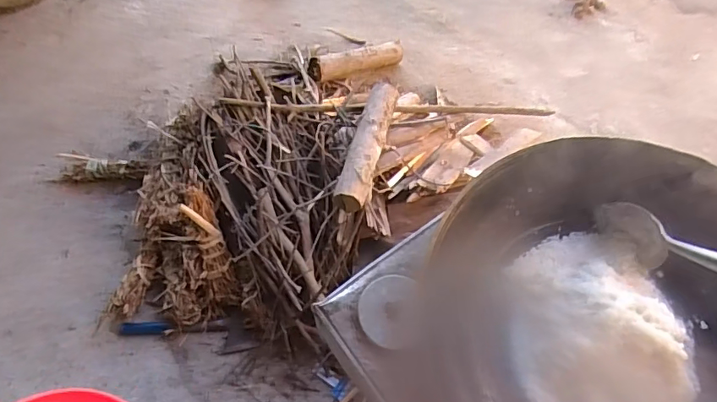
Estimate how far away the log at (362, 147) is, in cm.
123.7
